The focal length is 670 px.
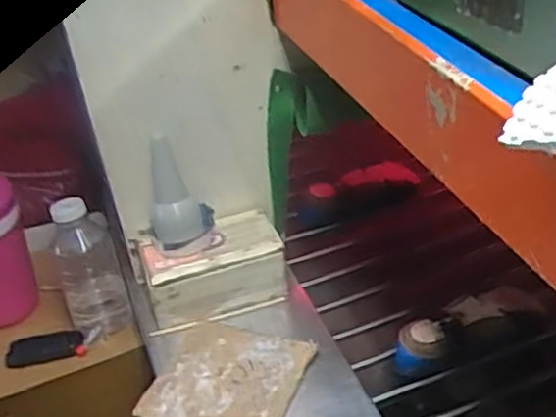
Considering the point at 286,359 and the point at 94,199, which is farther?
the point at 94,199

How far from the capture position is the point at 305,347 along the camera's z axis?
92.1 centimetres

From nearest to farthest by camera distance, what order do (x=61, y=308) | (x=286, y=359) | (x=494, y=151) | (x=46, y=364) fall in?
1. (x=494, y=151)
2. (x=286, y=359)
3. (x=46, y=364)
4. (x=61, y=308)

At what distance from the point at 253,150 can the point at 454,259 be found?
15.28 inches

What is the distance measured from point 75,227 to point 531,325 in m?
0.694

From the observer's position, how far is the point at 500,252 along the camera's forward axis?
1.104 metres

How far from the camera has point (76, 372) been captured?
105.2 cm

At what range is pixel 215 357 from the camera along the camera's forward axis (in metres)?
0.914

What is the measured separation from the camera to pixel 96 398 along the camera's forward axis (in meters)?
1.029

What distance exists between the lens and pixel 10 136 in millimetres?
1193

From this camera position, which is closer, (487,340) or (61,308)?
(487,340)

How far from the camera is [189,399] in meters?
0.867

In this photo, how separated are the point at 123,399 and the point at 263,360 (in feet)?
0.842

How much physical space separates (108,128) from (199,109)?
14.1 centimetres

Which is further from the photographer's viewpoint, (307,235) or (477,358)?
(307,235)

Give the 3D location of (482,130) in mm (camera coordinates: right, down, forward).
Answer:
(160, -61, 515)

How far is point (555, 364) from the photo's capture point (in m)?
0.915

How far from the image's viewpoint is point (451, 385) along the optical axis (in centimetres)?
92.6

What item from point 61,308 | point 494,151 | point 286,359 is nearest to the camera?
point 494,151

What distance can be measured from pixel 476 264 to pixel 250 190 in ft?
1.314

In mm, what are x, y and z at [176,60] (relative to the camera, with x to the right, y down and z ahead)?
(-132, -195, 910)

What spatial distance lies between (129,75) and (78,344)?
1.498ft

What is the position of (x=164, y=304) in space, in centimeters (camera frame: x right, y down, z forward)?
(-15.7, 13.4, 95.8)
